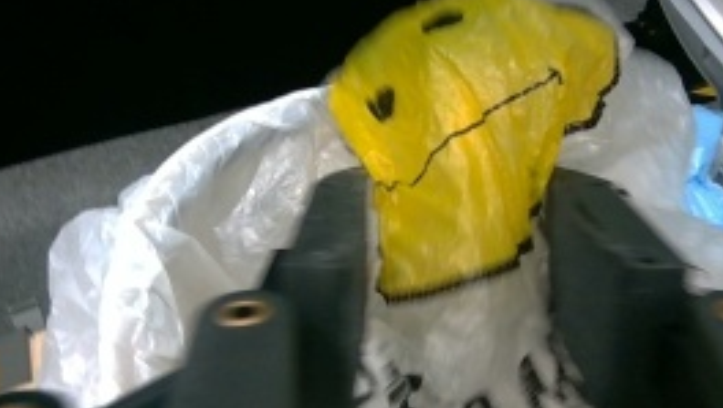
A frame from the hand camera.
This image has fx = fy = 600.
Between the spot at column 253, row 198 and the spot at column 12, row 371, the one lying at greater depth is the spot at column 12, row 371.
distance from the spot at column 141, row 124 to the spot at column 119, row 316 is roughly 1111 millimeters
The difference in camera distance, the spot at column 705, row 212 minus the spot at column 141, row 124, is -1018 millimeters.
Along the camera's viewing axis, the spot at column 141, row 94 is 1149 millimeters out.
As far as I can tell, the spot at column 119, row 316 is 170 millimeters from the camera.
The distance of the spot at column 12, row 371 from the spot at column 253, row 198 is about 302 millimeters.
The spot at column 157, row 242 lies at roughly 188 millimeters from the camera.
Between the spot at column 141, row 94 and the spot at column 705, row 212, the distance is 1119 millimeters.
